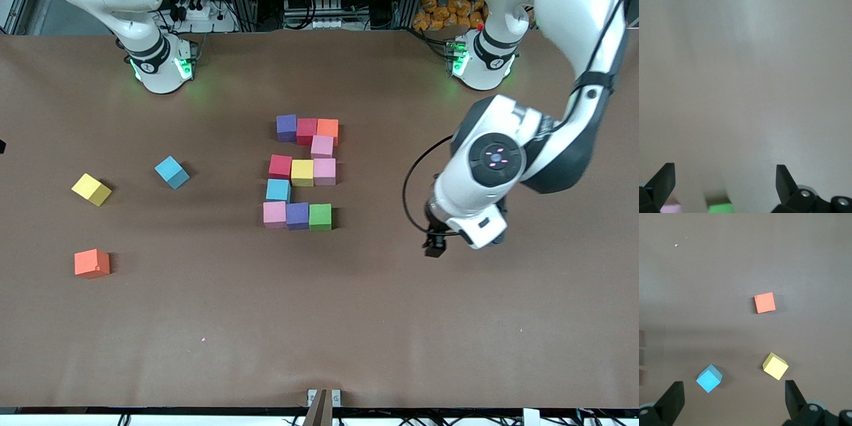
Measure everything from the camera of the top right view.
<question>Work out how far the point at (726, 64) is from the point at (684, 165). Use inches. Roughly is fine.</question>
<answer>11 in</answer>
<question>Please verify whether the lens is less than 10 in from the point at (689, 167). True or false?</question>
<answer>false</answer>
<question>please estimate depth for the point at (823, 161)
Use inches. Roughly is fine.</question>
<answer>17 in</answer>
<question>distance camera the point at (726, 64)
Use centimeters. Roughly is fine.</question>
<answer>40 cm</answer>
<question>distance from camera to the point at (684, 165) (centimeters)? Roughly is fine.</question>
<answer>43 cm</answer>
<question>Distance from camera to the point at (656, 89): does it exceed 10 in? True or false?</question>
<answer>true</answer>
